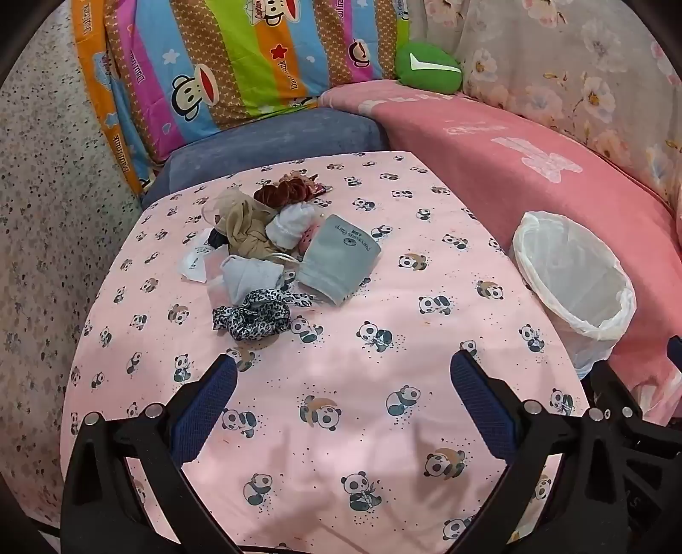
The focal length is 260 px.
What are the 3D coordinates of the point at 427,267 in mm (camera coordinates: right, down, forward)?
(103, -11, 306)

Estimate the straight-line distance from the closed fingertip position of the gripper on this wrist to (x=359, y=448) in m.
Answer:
0.117

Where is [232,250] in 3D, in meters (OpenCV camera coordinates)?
(-0.140, -0.033, 0.316)

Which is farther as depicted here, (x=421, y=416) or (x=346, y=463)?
(x=421, y=416)

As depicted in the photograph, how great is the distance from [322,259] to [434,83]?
1.260 meters

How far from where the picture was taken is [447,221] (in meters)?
0.365

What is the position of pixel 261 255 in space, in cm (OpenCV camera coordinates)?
(-9.6, -2.5, 30.1)

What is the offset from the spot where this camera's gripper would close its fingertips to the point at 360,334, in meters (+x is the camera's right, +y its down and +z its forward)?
(0.019, 0.022, 0.124)

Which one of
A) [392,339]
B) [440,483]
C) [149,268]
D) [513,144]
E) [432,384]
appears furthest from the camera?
[513,144]

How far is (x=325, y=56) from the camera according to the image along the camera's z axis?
815 millimetres

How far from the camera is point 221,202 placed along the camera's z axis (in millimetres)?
289

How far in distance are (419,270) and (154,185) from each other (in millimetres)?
1017

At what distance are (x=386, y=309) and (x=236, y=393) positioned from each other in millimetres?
174

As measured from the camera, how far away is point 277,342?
0.254 metres

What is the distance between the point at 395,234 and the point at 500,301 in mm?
165

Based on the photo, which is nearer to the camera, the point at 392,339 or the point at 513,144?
the point at 392,339

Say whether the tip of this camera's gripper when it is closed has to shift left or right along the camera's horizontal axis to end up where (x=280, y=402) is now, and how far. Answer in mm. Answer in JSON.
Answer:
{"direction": "left", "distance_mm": 54}

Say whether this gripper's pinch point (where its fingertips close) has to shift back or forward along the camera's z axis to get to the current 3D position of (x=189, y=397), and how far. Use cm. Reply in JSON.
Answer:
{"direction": "back", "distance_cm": 5.8}

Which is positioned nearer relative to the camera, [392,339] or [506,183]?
[392,339]

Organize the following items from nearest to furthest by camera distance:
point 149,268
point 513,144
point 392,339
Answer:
point 392,339, point 149,268, point 513,144

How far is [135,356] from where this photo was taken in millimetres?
242

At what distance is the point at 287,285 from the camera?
11.99 inches

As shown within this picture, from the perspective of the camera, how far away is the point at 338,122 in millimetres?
795

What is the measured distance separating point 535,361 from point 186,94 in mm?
1154

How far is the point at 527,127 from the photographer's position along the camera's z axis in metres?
0.663

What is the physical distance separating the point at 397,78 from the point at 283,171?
1077 mm

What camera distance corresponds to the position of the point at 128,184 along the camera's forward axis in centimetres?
63.1
